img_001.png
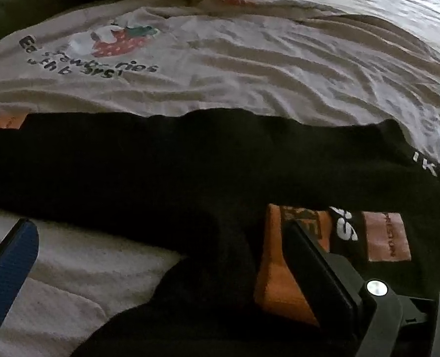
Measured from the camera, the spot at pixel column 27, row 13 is 46.7 cm away.
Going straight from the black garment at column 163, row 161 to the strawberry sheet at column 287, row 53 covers 27.2 cm.
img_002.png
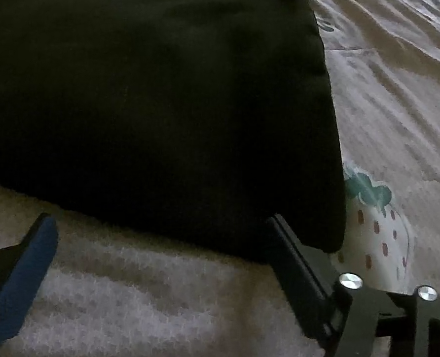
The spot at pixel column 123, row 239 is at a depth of 11.6 cm.
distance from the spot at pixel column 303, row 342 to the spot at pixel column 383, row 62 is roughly 19.8 cm
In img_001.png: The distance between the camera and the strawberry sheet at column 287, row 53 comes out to 40.5 cm.
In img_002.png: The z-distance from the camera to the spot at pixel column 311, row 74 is 14.7 cm.
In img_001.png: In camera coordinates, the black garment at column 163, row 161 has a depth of 24.6 cm.
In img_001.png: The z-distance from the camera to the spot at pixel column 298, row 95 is 34.0 cm.
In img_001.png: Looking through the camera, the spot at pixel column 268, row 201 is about 22.9 cm away.
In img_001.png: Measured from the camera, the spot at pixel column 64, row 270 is 17.4 cm away.
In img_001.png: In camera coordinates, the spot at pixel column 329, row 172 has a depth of 25.3 cm.
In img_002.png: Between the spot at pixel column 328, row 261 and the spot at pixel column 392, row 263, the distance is 4.7 cm.
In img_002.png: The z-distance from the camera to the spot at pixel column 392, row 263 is 11.0 cm.
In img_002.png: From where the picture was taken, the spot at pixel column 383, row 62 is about 19.8 cm away.
